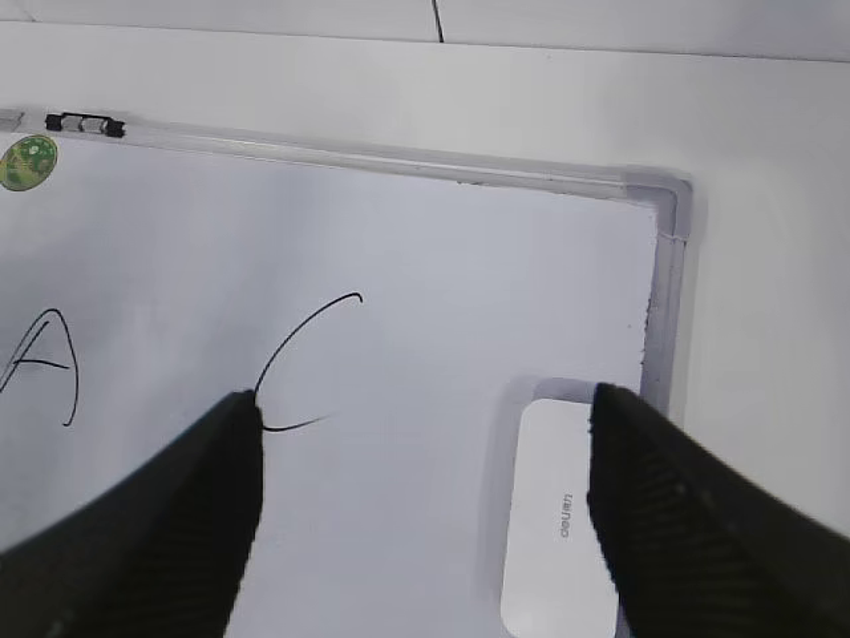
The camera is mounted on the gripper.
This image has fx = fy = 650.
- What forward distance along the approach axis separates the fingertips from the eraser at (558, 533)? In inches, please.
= 7.6
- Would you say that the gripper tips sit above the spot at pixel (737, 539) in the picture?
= yes
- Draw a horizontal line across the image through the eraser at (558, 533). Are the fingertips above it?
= yes
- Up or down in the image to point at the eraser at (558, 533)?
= down
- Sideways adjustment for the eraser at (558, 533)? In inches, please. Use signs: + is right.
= 3.3
